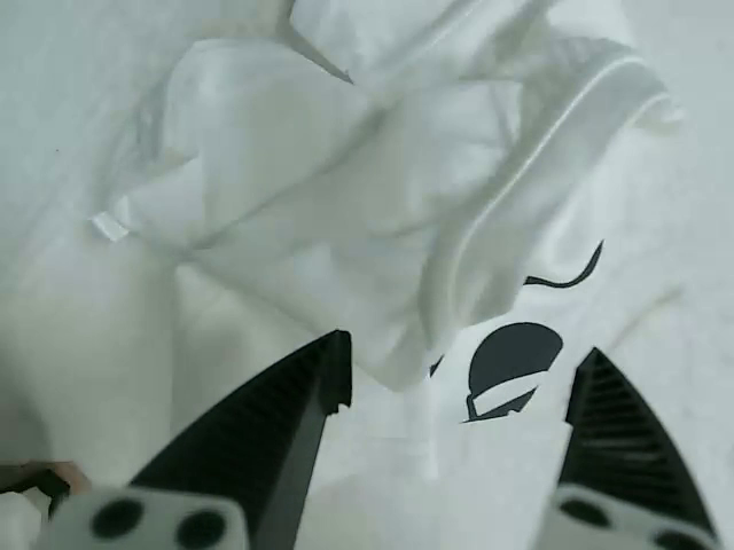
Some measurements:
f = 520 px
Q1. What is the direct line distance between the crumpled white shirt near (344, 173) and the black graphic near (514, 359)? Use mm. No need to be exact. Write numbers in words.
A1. One hundred four millimetres.

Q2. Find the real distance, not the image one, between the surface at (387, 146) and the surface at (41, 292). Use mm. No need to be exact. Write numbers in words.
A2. One hundred seventy millimetres.

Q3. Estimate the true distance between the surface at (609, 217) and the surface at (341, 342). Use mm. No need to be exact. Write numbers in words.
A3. One hundred thirty-three millimetres.

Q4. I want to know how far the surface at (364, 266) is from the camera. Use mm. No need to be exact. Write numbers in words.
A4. Two hundred twenty-two millimetres.

